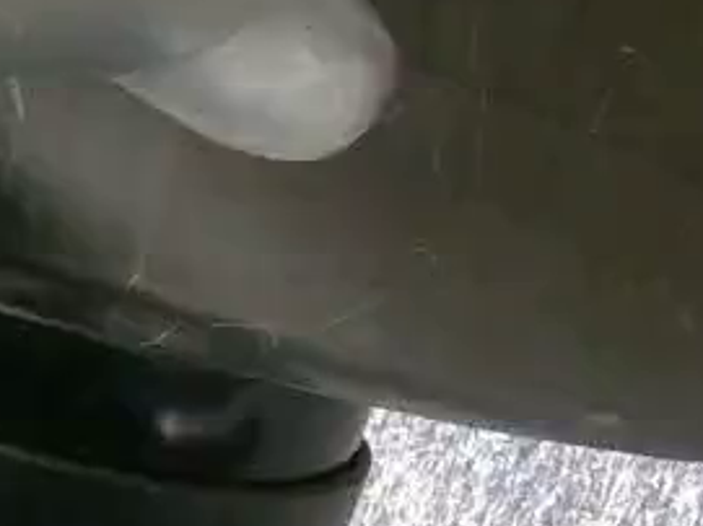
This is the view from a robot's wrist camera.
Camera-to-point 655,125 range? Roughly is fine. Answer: Approximately 20 centimeters
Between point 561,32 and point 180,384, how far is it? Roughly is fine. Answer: Approximately 9 centimeters
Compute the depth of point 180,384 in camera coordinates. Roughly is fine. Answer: Approximately 19 centimeters
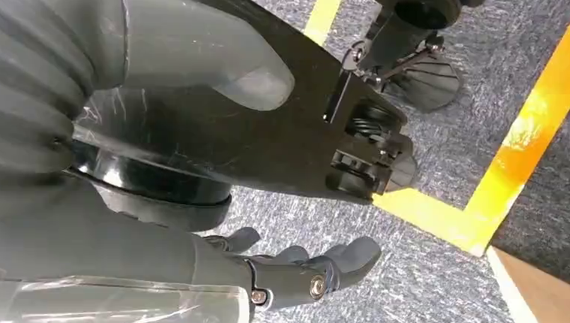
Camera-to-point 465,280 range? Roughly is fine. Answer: Approximately 70 centimeters
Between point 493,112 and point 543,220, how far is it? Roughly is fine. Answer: Approximately 25 centimeters
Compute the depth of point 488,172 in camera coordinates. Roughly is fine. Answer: Approximately 70 centimeters
